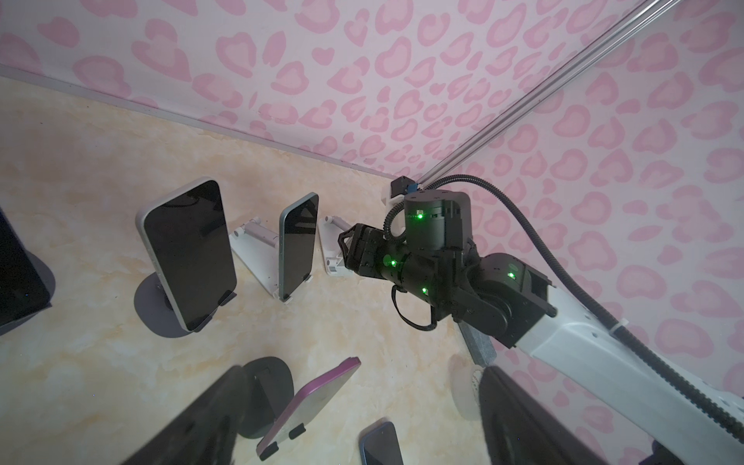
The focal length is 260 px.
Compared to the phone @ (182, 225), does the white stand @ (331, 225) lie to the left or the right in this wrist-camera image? right
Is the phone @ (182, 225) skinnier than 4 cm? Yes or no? no
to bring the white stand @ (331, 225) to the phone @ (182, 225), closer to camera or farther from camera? closer
